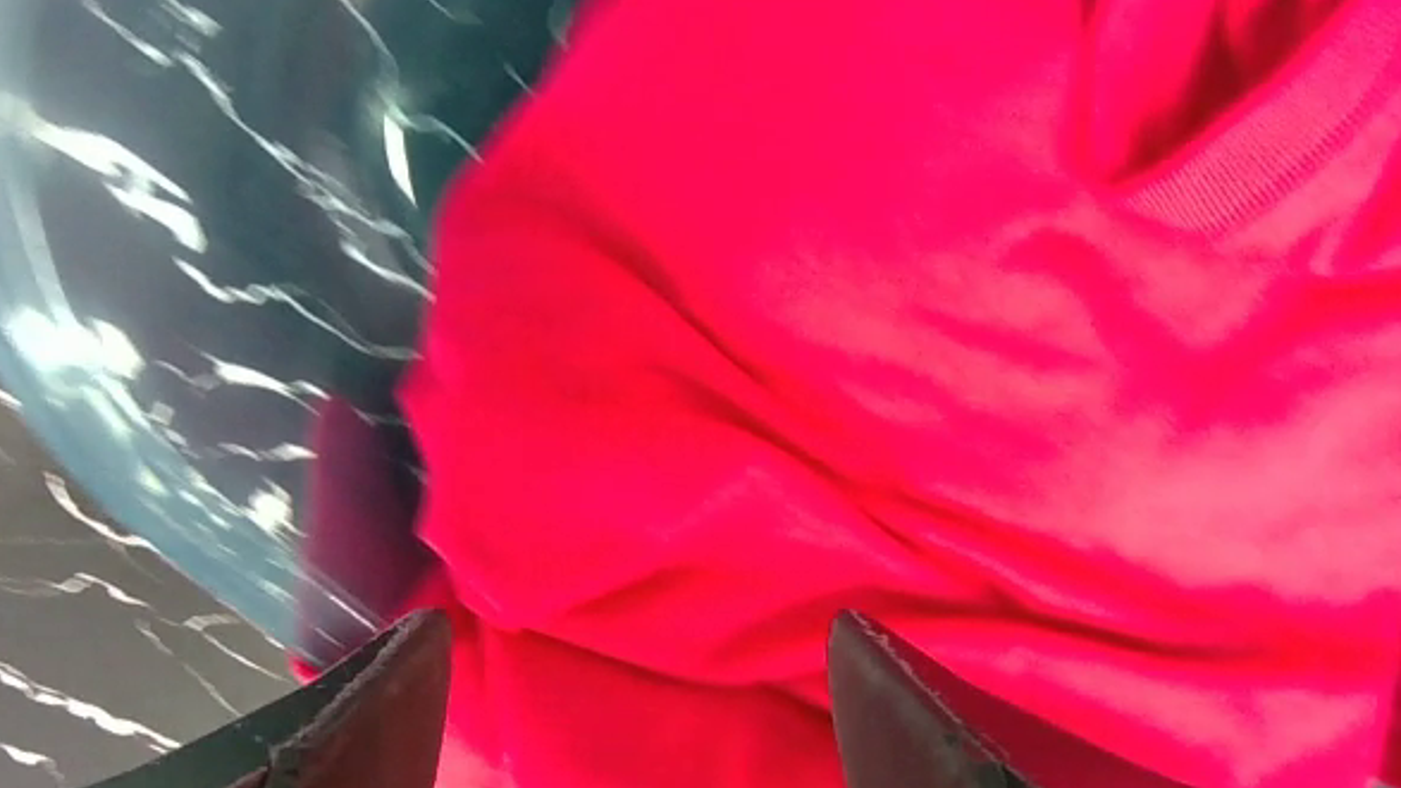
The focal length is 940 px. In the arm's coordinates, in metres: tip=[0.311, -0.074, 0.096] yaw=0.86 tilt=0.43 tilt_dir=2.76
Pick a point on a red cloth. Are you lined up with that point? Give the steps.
Red cloth: pixel (927, 282)
Going straight down, the gripper lands at: (663, 538)
Offset right in the image ≈ 0.048 m
Offset up in the image ≈ 0.043 m
Image right, in the arm's axes = (cos(yaw), sin(yaw)) = (cos(0.86), sin(0.86)) = (0.652, 0.758)
Image up, in the arm's axes = (-sin(yaw), cos(yaw)) = (-0.758, 0.652)
Move = offset right · image right + offset up · image up = 0.048 · (0.652, 0.758) + 0.043 · (-0.758, 0.652) = (-0.001, 0.064) m
Goal = tip + move = (0.311, -0.074) + (-0.001, 0.064) = (0.310, -0.010) m
Distance to move = √((-0.001)² + 0.064²) = 0.064 m
Lined up (within 0.02 m)? 0.064 ≥ 0.02, so no
